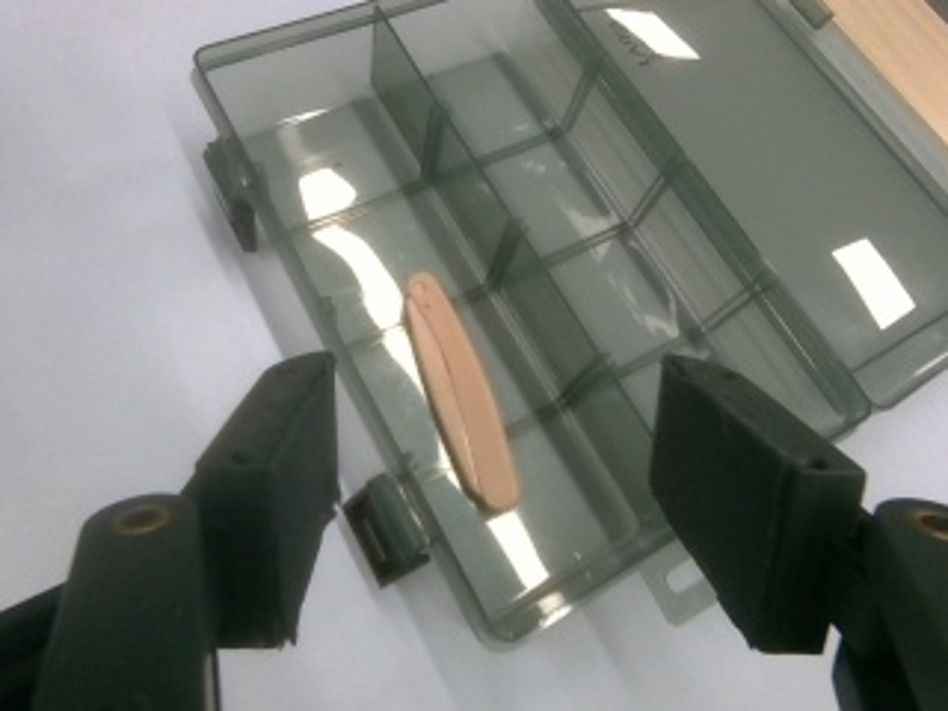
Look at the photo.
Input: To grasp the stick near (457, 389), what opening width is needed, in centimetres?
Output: 1.9 centimetres
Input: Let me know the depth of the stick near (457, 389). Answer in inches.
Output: 7.9 inches
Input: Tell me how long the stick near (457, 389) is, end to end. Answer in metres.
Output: 0.082 metres
